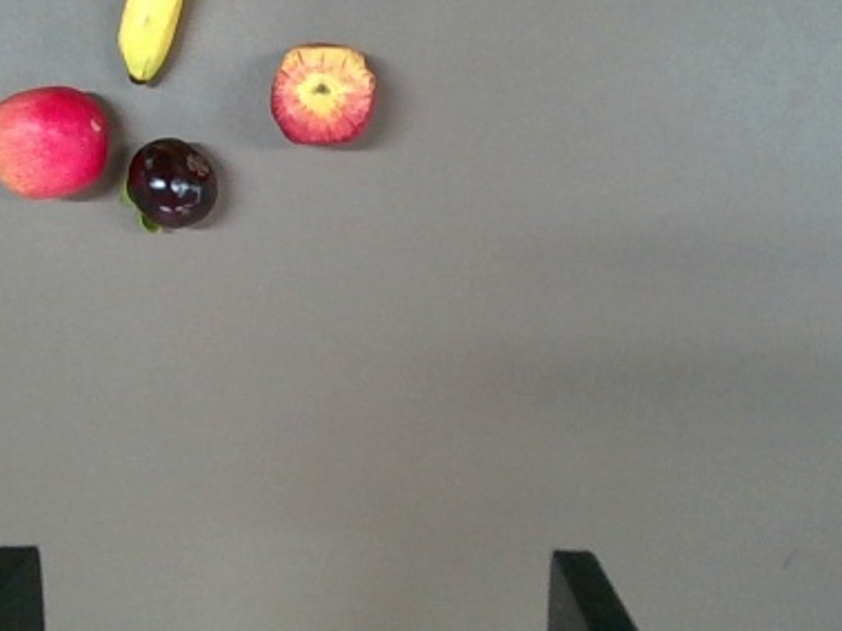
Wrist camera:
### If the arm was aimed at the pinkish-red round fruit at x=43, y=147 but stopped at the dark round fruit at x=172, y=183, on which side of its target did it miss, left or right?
right

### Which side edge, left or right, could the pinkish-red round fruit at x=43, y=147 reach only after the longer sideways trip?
right

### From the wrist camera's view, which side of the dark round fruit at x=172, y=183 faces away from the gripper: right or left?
left

